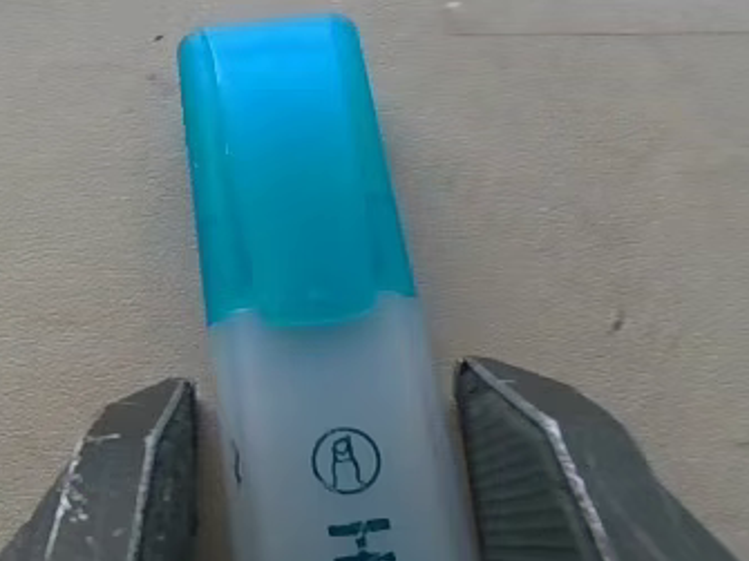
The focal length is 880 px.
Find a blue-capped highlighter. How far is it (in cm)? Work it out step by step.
Location: (307, 269)
Opposite edges: (228, 480), (450, 450)
Size in pixels = √((450 − 228)² + (480 − 450)²) = 224 px
Actual size ≈ 2.3 cm
Depth = focal length × actual size ÷ size in pixels = 880 × 2.3 ÷ 224 = 9.0 cm
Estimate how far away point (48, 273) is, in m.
0.115
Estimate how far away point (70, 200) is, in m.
0.121
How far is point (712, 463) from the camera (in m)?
0.105
